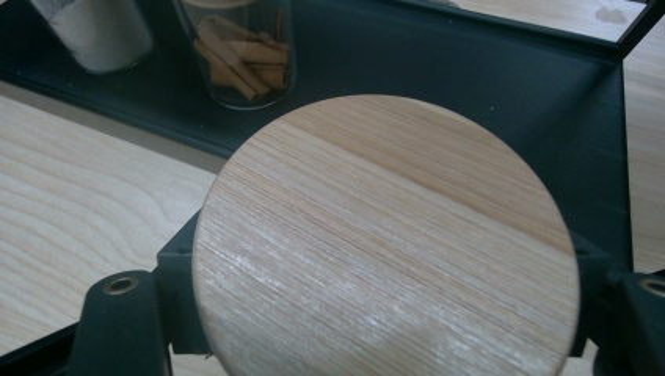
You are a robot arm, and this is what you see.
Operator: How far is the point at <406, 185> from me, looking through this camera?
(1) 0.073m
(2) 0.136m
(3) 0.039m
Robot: 1
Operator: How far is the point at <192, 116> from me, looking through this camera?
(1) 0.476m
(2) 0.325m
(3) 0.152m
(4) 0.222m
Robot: 4
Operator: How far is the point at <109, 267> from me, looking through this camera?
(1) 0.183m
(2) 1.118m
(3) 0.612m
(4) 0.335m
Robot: 1
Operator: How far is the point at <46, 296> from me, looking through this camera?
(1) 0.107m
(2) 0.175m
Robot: 2
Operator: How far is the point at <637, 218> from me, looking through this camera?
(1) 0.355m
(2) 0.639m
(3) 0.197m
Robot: 3
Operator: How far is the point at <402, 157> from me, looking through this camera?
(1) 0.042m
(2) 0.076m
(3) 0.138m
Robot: 2
